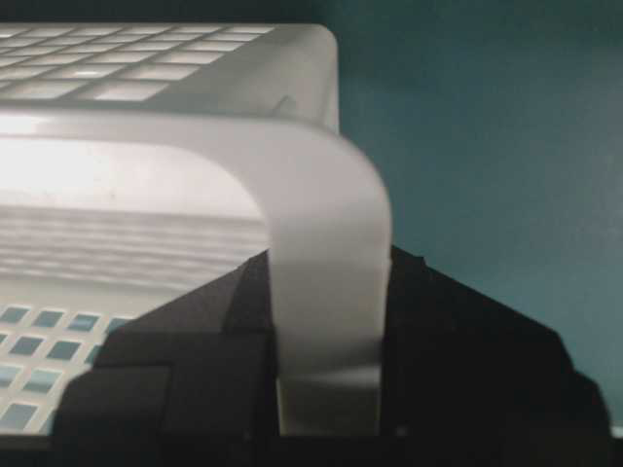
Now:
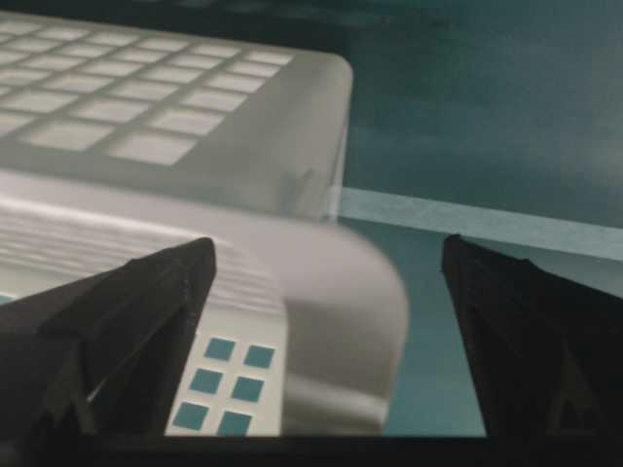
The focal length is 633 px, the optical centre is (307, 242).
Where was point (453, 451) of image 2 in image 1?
on the gripper
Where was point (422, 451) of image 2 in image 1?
on the gripper
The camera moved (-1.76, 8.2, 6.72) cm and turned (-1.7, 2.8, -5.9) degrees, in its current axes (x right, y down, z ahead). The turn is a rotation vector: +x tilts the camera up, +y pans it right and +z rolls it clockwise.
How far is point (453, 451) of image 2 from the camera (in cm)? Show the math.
Same point in image 1: it moves with the camera, so can't triangulate
Depth: about 7.1 cm
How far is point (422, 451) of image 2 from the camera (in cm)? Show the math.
Same point in image 1: it moves with the camera, so can't triangulate
Depth: about 7.1 cm
